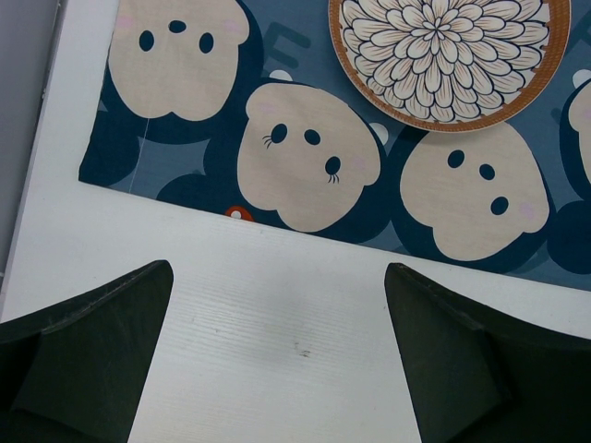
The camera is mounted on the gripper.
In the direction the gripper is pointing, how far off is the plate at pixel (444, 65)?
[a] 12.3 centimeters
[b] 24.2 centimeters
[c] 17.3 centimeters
b
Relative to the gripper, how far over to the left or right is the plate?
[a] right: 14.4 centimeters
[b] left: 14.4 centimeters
a
